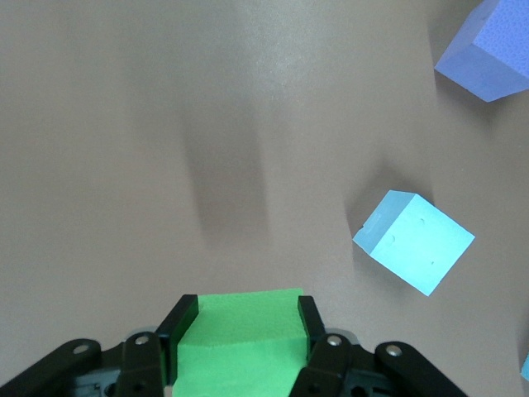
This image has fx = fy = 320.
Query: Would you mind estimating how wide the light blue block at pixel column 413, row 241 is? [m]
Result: It's about 0.080 m across.
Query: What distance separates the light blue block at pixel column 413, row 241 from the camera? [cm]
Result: Looks like 25.4 cm.
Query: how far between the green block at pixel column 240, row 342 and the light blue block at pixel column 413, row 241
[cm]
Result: Roughly 18.2 cm in a straight line.
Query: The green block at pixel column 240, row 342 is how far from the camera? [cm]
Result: About 12.7 cm.
